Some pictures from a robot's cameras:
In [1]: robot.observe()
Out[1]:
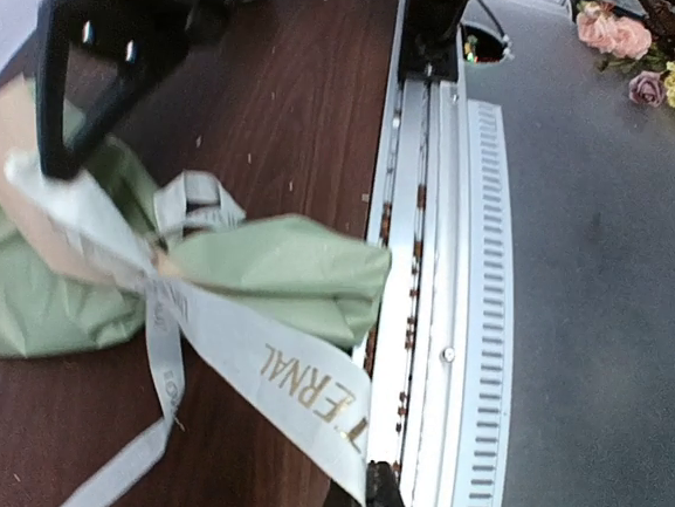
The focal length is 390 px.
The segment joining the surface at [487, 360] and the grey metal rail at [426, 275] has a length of 8 cm.
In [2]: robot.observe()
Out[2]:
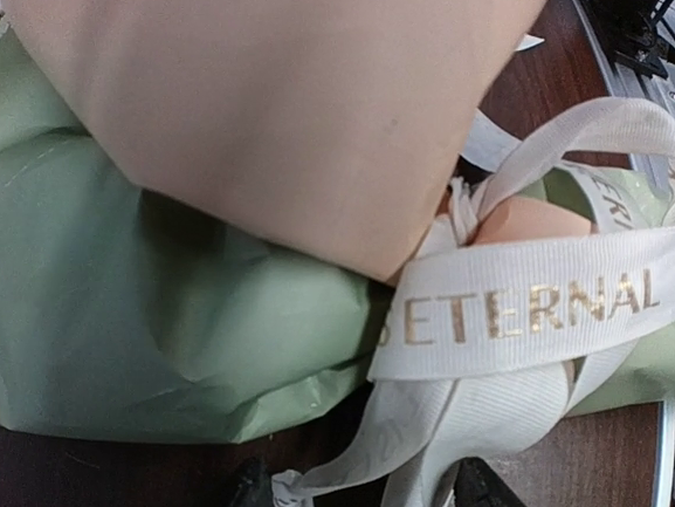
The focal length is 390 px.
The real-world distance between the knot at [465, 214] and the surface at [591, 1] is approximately 41 cm.
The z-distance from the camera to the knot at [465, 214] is 10 cm.
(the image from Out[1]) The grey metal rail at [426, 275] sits 31 cm from the camera.
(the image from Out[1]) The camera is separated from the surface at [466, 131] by 38 cm.
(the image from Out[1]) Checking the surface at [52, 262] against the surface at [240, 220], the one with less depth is the surface at [52, 262].
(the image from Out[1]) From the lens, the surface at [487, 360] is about 28 cm away.
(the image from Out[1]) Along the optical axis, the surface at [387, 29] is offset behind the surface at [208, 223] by 18 cm.
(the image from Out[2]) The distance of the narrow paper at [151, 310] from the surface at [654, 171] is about 28 cm.
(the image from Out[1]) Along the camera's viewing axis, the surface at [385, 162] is 36 cm out.
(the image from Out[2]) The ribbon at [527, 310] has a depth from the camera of 7 cm.
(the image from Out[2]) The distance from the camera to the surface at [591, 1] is 30 cm.
